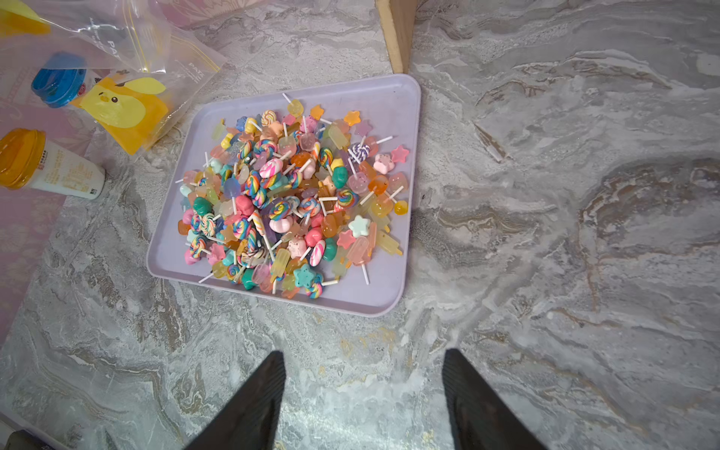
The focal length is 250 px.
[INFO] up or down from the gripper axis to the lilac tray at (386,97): up
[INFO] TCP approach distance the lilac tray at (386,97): 11.5 inches
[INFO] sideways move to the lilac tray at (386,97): 1.2 inches to the right
